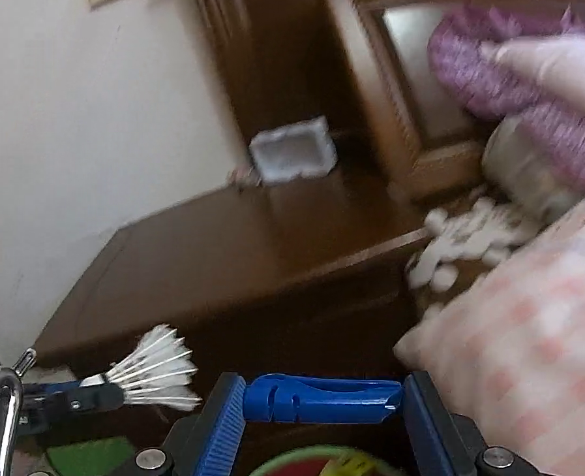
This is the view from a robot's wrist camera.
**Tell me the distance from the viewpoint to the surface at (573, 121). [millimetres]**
326mm

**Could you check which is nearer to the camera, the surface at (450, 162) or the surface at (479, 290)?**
the surface at (479, 290)

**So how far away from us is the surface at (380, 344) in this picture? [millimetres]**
411mm

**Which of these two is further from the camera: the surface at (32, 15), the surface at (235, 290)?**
the surface at (32, 15)

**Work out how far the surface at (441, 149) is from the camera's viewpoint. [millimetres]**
493mm

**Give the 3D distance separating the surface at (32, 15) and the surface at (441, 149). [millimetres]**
753mm

